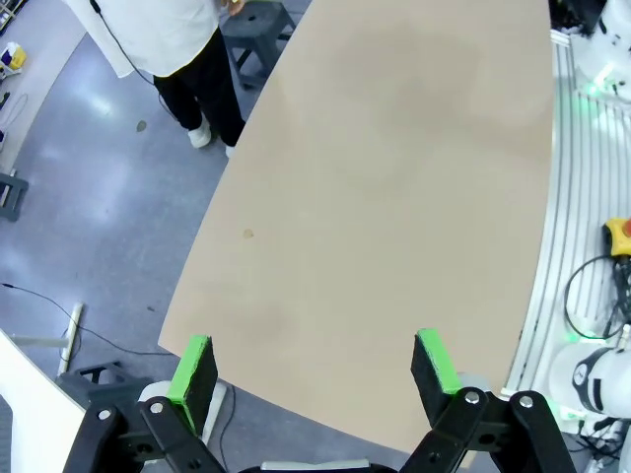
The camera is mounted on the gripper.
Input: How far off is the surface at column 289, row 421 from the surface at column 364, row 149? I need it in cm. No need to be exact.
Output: 123
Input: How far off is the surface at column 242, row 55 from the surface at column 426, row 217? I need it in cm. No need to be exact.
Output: 164
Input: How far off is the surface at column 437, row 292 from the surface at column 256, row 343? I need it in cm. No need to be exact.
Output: 31
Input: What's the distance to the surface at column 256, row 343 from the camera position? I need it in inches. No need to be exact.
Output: 23
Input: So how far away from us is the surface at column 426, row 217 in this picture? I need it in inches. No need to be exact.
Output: 23
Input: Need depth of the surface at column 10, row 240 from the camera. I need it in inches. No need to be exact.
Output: 80
